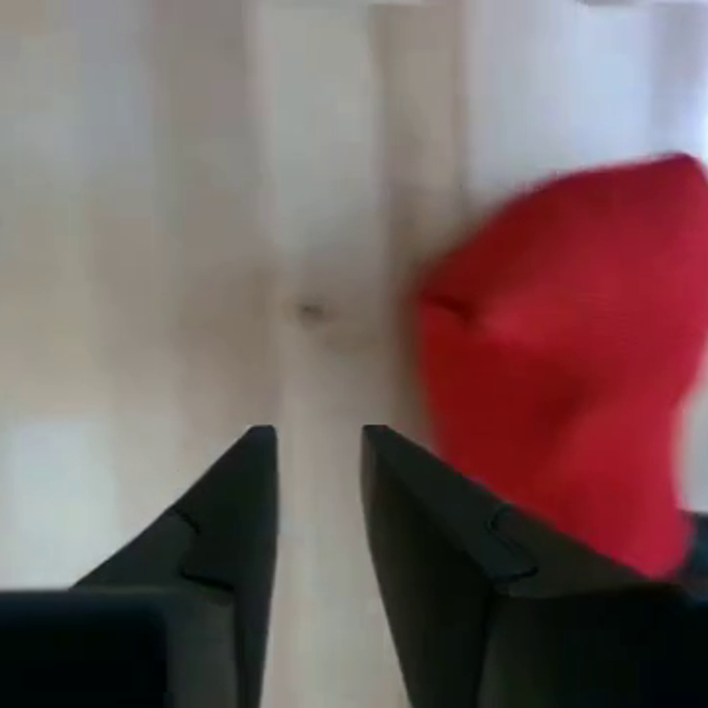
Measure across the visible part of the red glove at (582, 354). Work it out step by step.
Physical size ~ 5.9 cm
Opposite edges: (420, 333), (699, 370)
Apparent size = sqrt((699 - 420)**2 + (370 - 333)**2) = 281 px
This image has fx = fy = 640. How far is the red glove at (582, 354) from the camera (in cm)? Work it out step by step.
Distance = focal length * physical size / apparent size = 640 * 5.9 / 281 = 13.4 cm
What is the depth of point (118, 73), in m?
0.147
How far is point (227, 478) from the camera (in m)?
0.084
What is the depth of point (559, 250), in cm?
13.0
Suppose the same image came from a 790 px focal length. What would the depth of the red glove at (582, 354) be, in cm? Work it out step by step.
Distance = focal length * physical size / apparent size = 790 * 5.9 / 281 = 16.6 cm
